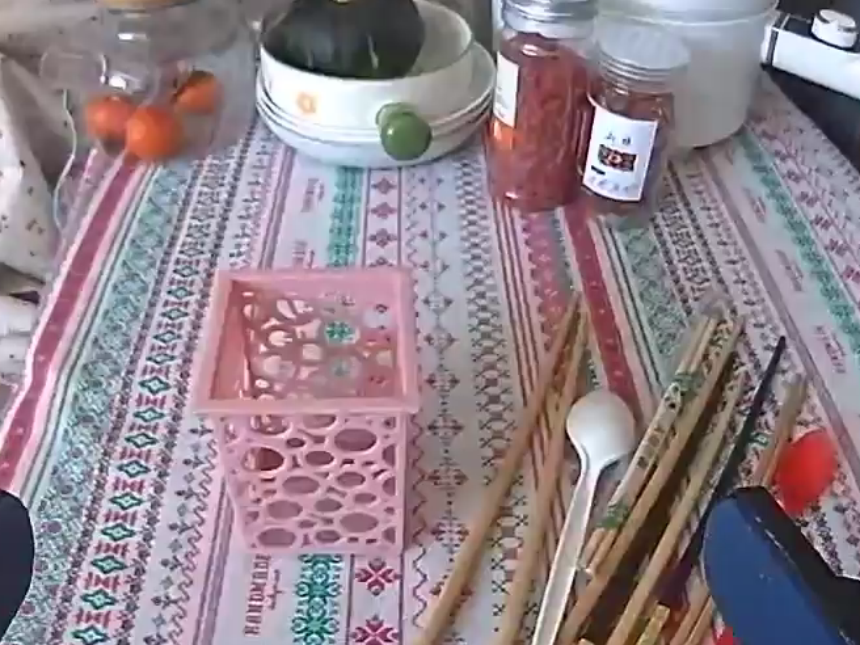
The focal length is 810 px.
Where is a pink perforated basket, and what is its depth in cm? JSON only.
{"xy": [306, 375], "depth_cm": 34.9}
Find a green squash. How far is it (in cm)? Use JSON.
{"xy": [357, 26], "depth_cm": 51.9}
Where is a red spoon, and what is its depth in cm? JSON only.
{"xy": [808, 464], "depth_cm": 34.2}
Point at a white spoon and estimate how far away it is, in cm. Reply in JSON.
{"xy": [605, 429], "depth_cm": 36.3}
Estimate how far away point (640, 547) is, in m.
0.32
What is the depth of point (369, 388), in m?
0.35
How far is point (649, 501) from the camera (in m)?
0.33
